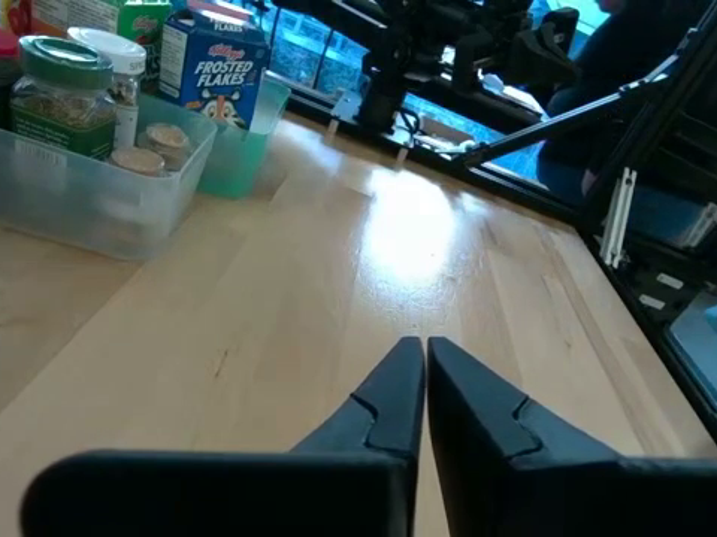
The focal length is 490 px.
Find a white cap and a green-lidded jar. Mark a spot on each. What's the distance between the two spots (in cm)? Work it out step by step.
White cap: pixel (127, 54), depth: about 29.8 cm
Green-lidded jar: pixel (61, 103), depth: about 26.0 cm
Difference in the image plane: about 4.7 cm
Depth difference = 29.8 - 26.0 = 3.8 cm
Total distance = sqrt(difference in the image plane^2 + depth difference^2) = sqrt(4.7^2 + 3.8^2) = 6.0 cm
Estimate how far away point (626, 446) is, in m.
0.352
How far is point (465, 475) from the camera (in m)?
0.073
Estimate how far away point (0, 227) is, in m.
0.291
